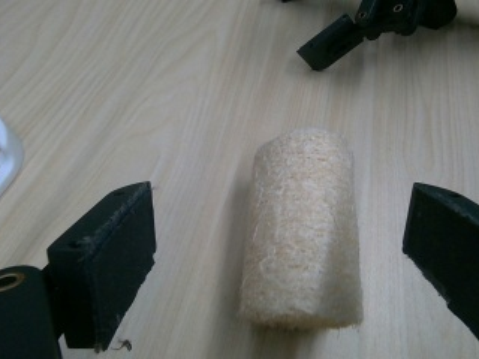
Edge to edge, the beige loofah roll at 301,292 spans 4.4 cm.
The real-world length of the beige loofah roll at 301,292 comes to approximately 7.9 cm.
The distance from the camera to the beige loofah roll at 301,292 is 11.0 cm.
